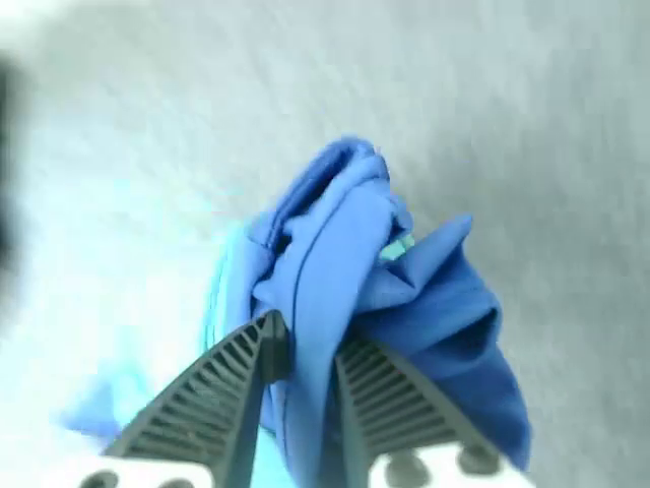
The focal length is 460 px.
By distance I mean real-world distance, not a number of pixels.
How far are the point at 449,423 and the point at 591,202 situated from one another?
23.8 cm

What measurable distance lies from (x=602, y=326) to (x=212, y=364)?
234 mm

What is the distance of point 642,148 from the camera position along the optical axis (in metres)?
0.270

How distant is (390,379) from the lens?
3.96 inches

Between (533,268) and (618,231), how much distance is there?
50mm

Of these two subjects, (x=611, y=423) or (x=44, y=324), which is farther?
(x=44, y=324)

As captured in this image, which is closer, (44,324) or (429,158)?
(429,158)

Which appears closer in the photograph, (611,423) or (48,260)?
(611,423)

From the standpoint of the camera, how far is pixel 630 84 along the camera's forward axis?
28.1 cm

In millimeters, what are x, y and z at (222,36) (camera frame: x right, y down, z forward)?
(-87, -182, 402)

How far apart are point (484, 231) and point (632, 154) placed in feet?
0.309

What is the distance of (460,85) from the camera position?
1.040ft

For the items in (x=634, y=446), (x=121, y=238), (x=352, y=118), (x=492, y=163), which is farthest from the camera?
(x=121, y=238)

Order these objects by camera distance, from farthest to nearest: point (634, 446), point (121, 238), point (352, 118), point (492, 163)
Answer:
point (121, 238) → point (352, 118) → point (492, 163) → point (634, 446)

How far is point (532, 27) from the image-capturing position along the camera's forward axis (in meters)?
0.309

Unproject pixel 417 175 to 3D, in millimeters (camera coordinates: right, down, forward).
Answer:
(65, -47, 312)

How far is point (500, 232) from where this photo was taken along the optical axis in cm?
28.5

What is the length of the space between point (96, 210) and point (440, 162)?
29.5cm

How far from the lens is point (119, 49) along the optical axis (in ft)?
1.435

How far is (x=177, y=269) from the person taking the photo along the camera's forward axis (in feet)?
1.184

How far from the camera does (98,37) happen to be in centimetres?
45.0

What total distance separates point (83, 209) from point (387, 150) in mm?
275

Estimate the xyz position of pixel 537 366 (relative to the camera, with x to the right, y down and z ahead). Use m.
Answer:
(0.122, 0.069, 0.260)
